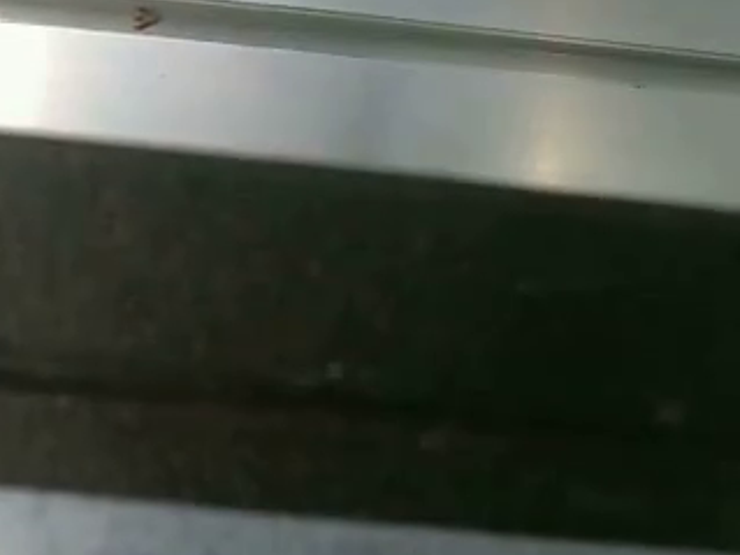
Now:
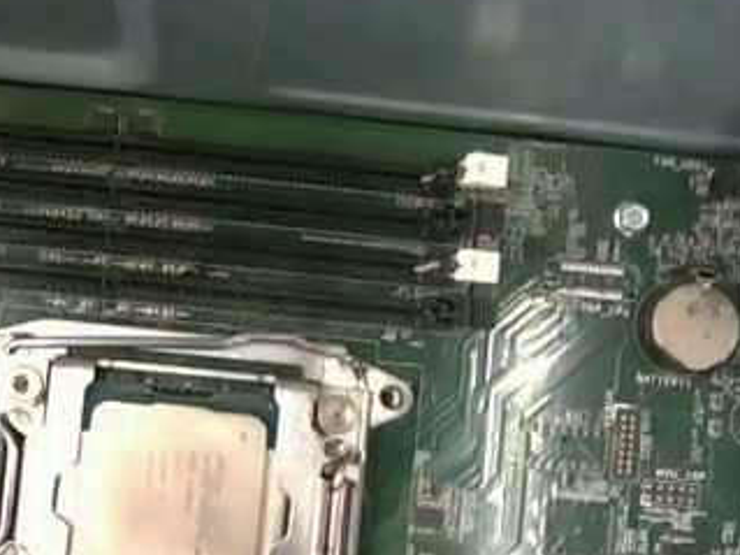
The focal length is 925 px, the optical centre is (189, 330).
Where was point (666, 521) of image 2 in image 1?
out of view
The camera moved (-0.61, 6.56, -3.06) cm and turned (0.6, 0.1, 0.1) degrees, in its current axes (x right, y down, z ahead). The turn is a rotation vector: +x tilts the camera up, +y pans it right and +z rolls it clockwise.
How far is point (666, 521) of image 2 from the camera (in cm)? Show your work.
Same point in image 1: out of view, so can't triangulate
Depth by eye ≈ 20.7 cm
